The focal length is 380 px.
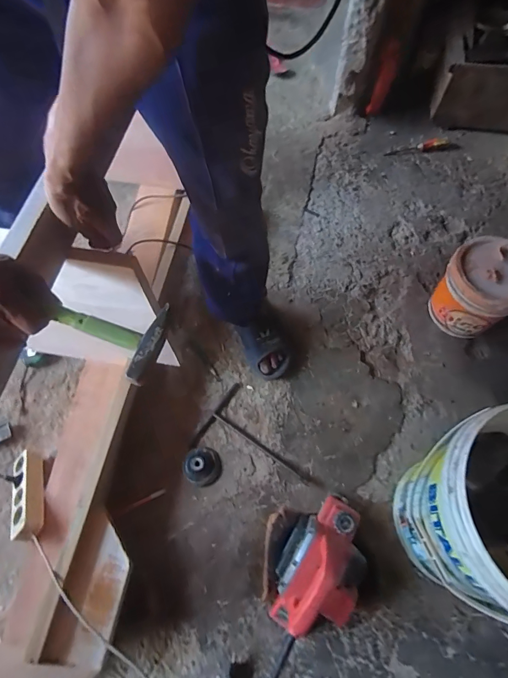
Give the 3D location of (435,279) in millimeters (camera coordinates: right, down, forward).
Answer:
(530, -173, 1116)

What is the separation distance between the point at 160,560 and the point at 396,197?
48.67 inches

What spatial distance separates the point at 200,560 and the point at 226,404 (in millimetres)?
346

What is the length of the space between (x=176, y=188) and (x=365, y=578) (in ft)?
3.741

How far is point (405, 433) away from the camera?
93.6 cm

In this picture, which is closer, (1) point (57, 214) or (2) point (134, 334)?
(2) point (134, 334)

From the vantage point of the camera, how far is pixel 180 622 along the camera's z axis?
2.513ft

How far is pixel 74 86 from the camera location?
0.365m

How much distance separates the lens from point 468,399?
0.965 meters

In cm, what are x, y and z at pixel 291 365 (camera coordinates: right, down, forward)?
(9.9, 6.8, 100.1)

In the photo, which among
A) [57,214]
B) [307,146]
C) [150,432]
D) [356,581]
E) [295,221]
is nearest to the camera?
[57,214]

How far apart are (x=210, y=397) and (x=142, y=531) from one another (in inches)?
13.25

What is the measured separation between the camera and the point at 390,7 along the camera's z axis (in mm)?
1208

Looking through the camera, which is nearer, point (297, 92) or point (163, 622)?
point (163, 622)

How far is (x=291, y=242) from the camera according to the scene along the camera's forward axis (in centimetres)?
117.7

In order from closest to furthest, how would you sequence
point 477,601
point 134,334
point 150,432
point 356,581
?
point 134,334
point 477,601
point 356,581
point 150,432

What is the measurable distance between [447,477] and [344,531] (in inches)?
10.62

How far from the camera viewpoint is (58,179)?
18.05 inches

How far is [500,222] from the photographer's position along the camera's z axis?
3.926 ft

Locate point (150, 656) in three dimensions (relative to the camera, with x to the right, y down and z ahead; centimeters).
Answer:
(-20.1, 61.7, 74.4)

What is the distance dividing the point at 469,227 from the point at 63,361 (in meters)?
1.269

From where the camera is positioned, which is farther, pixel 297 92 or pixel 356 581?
pixel 297 92

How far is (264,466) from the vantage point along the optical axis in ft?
2.931
